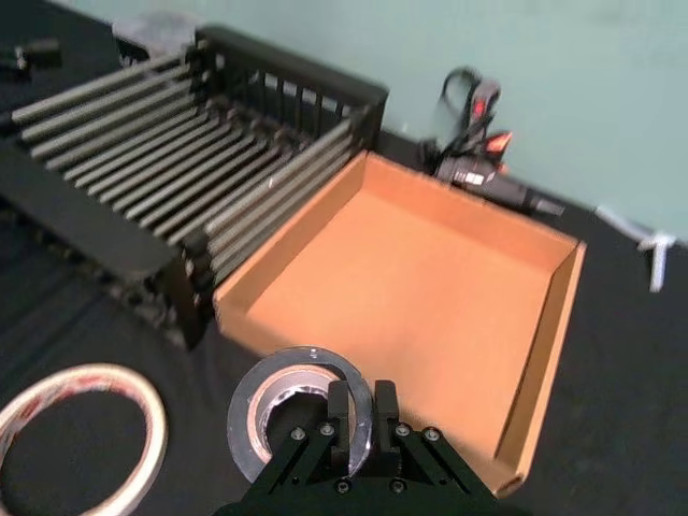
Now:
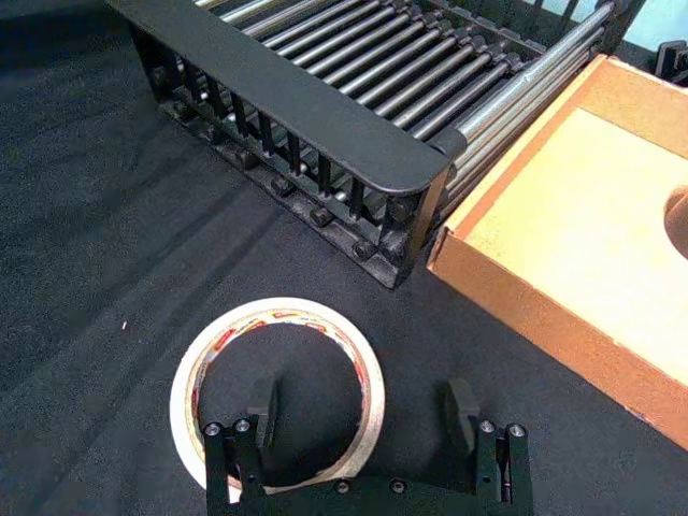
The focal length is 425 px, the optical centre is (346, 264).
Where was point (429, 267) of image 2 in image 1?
[220, 329]
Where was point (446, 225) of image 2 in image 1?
[214, 297]
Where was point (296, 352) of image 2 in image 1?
[98, 411]
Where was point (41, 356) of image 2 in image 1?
out of view
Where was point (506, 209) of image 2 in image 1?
[292, 274]
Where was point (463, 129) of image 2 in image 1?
[209, 225]
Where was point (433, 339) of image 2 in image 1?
[218, 385]
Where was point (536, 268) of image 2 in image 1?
[309, 318]
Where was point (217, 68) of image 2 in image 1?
[17, 194]
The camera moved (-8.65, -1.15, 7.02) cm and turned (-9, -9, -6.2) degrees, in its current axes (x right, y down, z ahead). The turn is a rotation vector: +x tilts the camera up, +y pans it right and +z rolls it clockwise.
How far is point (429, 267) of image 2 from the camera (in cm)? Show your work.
Same point in image 1: (220, 329)
Lens distortion: small
Corrected for the turn = (220, 329) rotated by (9, 9, 6.2) degrees = (288, 251)
Shift in x = 288 - 429 = -141 px
Pixels from centre = 288 - 346 = -58 px
Depth = (focal length · move right - pixels from centre · move ahead) / shift = (425 · (-8.65) - (-58) · 7.02) / (-141) = (-3676.25 - (-407.16)) / (-141) = -3269.09 / (-141) = 23.2 cm
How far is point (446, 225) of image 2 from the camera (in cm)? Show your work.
Same point in image 1: (214, 297)
Lens distortion: small
Corrected for the turn = (214, 297) rotated by (9, 9, 6.2) degrees = (285, 220)
Shift in x = 285 - 446 = -161 px
Pixels from centre = 285 - 346 = -61 px
Depth = (focal length · move right - pixels from centre · move ahead) / shift = (425 · (-8.65) - (-61) · 7.02) / (-161) = (-3676.25 - (-428.22)) / (-161) = -3248.03 / (-161) = 20.2 cm
